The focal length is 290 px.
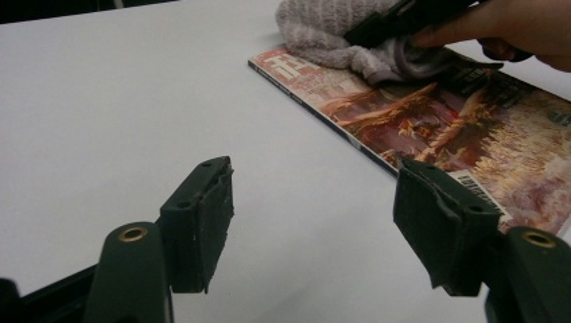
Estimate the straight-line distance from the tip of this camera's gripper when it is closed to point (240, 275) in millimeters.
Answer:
63

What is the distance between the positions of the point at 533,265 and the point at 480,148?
17.7 cm

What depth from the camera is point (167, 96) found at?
0.770ft

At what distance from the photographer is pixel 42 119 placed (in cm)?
20.6

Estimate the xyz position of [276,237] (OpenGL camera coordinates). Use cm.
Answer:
(-0.4, -4.0, -15.3)

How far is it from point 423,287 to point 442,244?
0.081 meters

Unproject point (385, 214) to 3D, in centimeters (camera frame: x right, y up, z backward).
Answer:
(5.8, -3.1, -16.7)

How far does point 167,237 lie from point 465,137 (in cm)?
21.5

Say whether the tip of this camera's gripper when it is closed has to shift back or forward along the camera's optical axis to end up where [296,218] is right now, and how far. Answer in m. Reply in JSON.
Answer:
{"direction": "forward", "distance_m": 0.050}

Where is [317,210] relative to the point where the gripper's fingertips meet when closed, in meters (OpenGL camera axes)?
(0.008, -0.022, -0.054)

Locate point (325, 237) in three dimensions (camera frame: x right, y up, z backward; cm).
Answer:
(2.2, -4.1, -15.5)

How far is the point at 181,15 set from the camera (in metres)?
0.352

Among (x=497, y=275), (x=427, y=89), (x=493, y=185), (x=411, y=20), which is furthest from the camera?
(x=427, y=89)

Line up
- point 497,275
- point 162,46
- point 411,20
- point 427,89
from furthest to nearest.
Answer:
1. point 162,46
2. point 427,89
3. point 411,20
4. point 497,275

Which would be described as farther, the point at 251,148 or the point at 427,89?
the point at 427,89

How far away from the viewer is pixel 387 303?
0.133 metres

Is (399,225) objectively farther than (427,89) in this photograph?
No

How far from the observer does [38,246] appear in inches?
5.56

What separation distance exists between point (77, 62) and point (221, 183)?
10.10 inches

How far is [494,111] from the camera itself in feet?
0.779

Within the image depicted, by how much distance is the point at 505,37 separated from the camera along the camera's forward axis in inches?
8.20

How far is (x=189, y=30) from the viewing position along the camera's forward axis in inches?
12.71

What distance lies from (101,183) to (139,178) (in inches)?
0.82

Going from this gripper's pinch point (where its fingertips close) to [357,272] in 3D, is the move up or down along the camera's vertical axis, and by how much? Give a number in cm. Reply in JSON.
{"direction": "down", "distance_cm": 4.8}

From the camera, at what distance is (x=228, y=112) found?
0.225m

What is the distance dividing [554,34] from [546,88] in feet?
0.404
